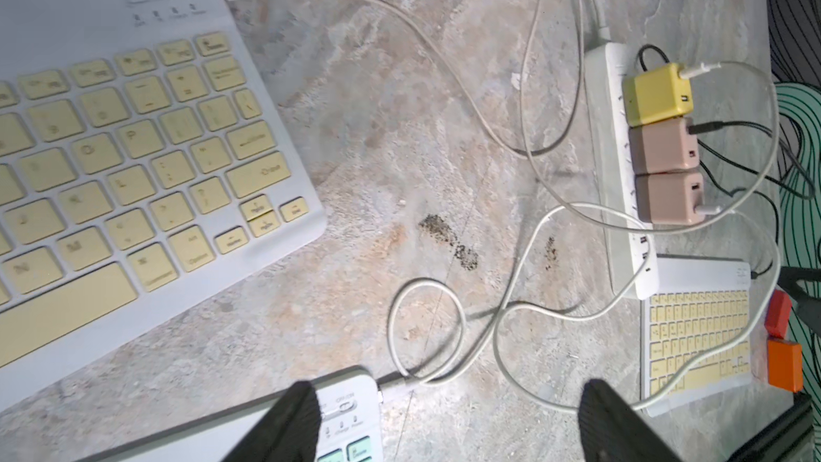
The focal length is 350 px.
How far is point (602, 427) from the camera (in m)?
0.082
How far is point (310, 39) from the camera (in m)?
0.219
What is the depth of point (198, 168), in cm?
18.6
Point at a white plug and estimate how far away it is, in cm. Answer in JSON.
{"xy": [394, 386], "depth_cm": 22.5}
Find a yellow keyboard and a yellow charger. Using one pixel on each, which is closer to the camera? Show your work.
Yellow keyboard: at (101, 157), depth ≈ 16.6 cm
Yellow charger: at (656, 93), depth ≈ 31.0 cm
Comparison: 16.6 < 31.0
Closer to the camera: yellow keyboard
